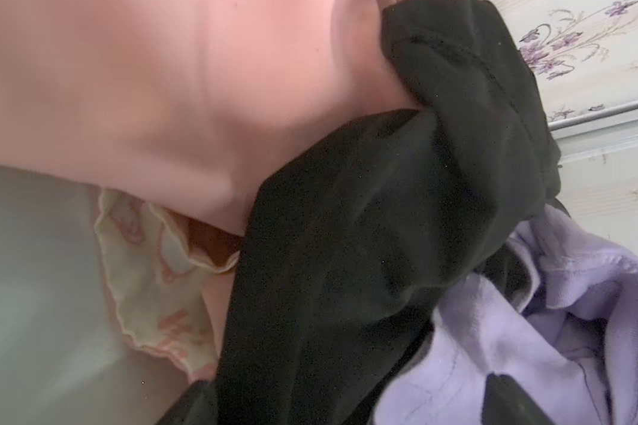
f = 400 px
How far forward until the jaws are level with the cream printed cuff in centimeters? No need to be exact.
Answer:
Approx. 3 cm.
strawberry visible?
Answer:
No.
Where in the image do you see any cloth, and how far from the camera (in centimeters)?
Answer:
(378, 219), 12 cm
